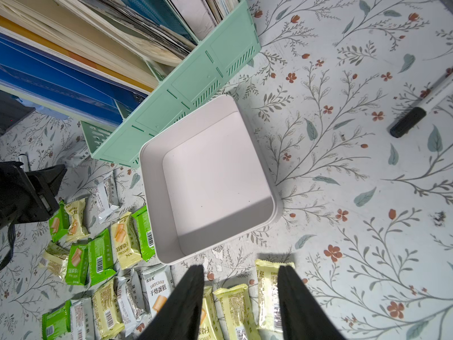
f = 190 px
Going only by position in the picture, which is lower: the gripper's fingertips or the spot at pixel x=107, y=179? In the picture, the gripper's fingertips appear lower than the spot at pixel x=107, y=179.
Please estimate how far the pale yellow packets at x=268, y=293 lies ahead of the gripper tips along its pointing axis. Looks like 9.1 cm.
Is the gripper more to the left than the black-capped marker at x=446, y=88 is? yes
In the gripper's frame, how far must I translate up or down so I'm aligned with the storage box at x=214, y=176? You'd move 7.1 cm down.
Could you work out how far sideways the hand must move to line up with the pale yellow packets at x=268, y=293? Close to 3.3 cm right.
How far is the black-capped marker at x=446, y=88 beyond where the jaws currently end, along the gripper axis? I'd say 17.9 cm.
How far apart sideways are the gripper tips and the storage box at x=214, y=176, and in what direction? About 5.0 cm left.
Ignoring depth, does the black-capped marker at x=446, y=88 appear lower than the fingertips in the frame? No.
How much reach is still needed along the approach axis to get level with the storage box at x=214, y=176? That'd be 22.0 cm.
